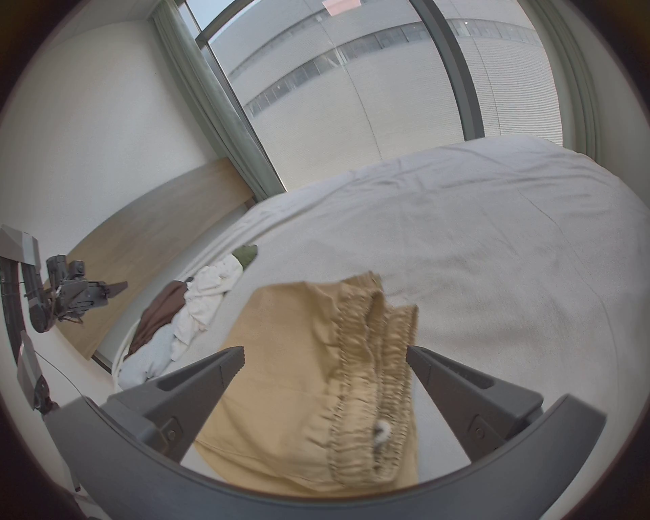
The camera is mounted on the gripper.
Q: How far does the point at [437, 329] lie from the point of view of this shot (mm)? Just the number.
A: 145
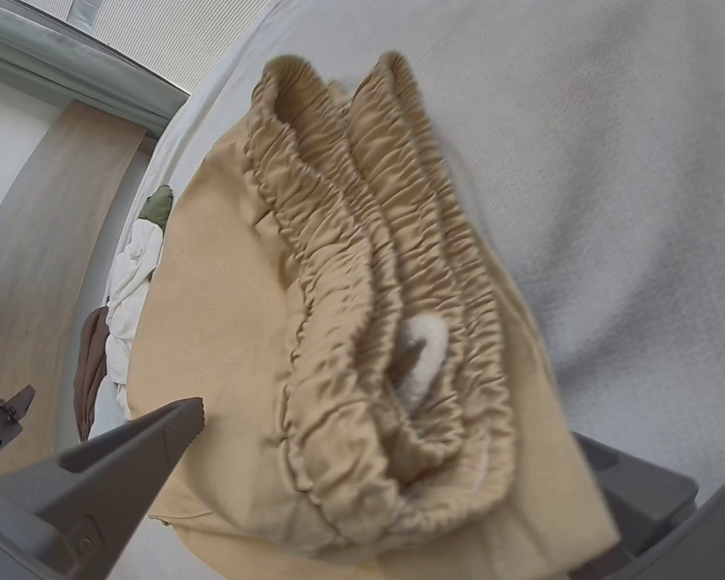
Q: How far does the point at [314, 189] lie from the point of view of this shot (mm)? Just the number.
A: 87
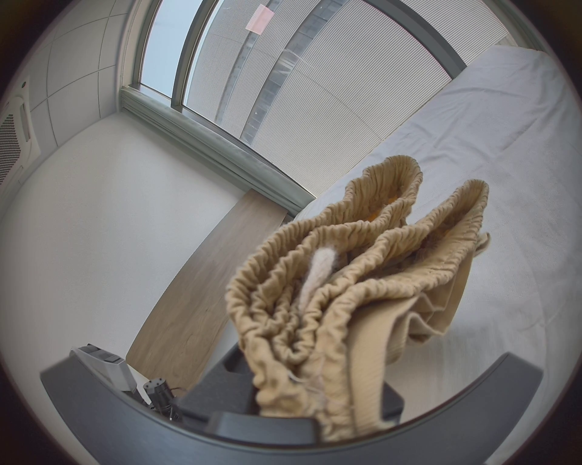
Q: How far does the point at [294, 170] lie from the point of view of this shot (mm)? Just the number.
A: 1246
